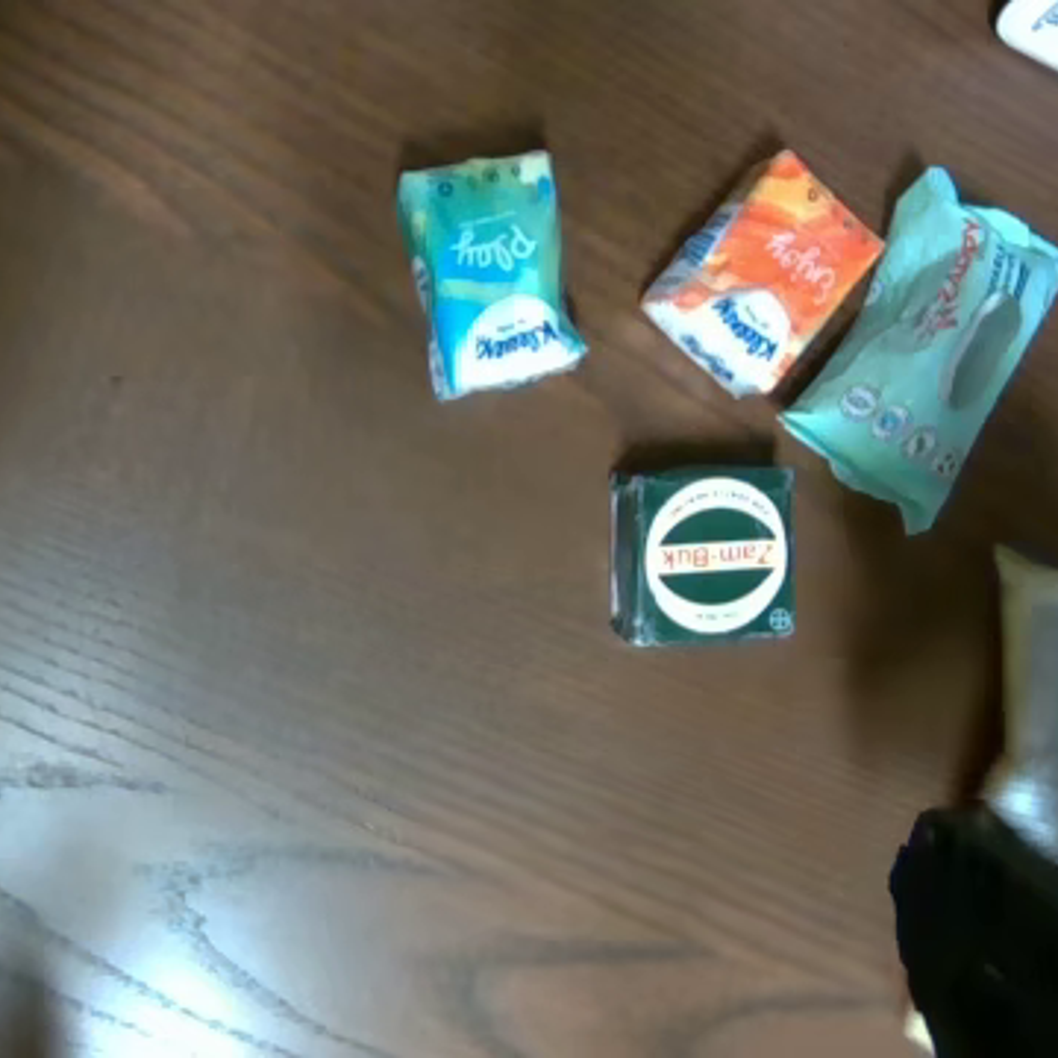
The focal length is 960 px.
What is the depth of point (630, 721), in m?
0.368
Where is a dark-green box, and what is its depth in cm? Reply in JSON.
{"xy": [703, 515], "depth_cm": 34.0}
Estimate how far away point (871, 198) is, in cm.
37.2
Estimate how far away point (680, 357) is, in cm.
36.2
